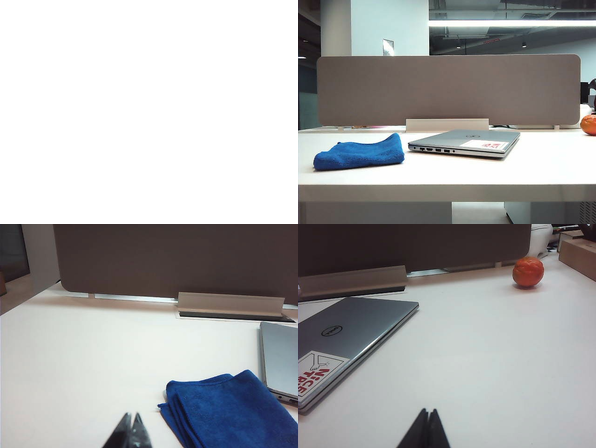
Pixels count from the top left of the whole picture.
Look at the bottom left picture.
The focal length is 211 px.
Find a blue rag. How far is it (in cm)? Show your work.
Position in the image: (232, 411)
Opposite edges: (160, 408), (285, 408)
Apparent size = 285 - 160 = 125 px
True size ~ 17.4 cm
Distance from the camera = focal length * true size / apparent size = 211 * 17.4 / 125 = 29.4 cm
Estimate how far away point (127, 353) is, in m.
0.45
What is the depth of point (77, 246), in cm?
69.7
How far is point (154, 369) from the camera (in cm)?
40.6
